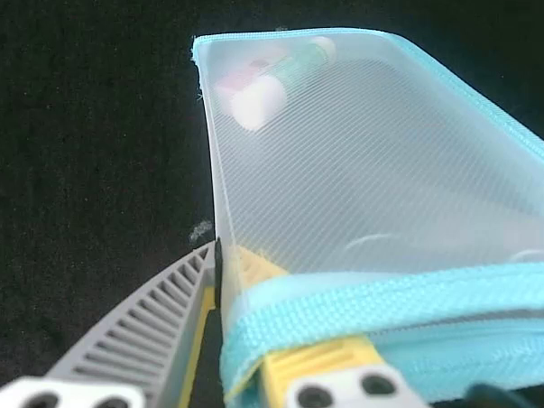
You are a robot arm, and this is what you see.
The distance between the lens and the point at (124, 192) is 29.0 centimetres.
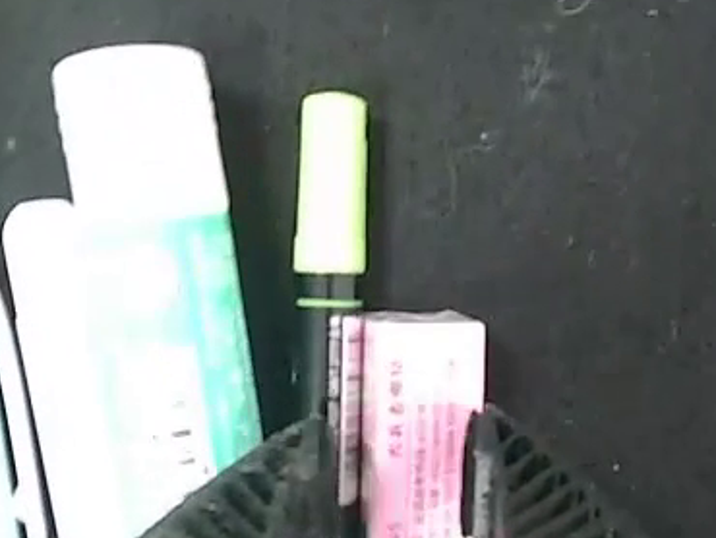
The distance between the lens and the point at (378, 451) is 13.2 centimetres.
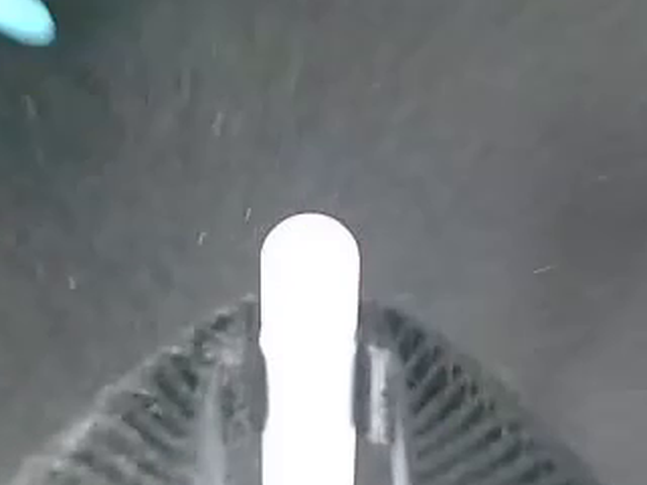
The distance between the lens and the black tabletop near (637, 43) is 17.6 centimetres.
